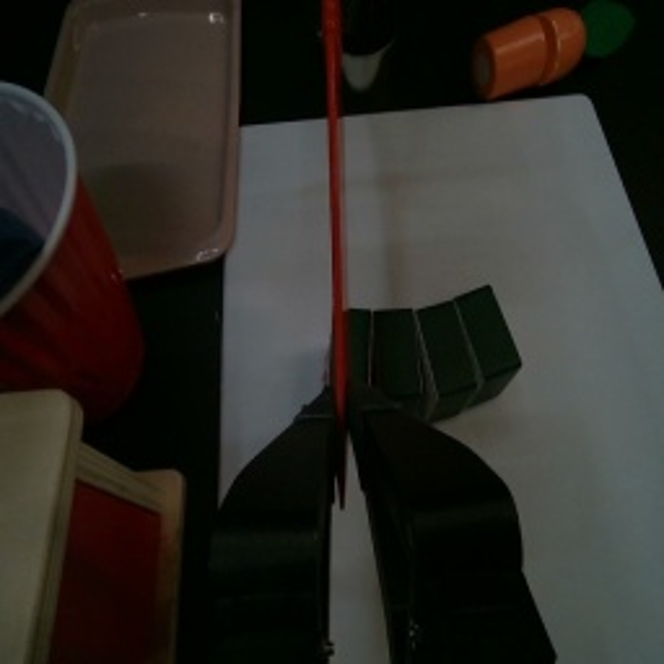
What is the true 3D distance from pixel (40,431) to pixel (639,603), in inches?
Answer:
~10.3 in
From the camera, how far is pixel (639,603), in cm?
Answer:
~19.5 cm
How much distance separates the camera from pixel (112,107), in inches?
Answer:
~12.6 in
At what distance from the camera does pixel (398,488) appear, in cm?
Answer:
~8.0 cm
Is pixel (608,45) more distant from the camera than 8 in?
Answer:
yes
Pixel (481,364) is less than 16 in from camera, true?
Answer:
yes
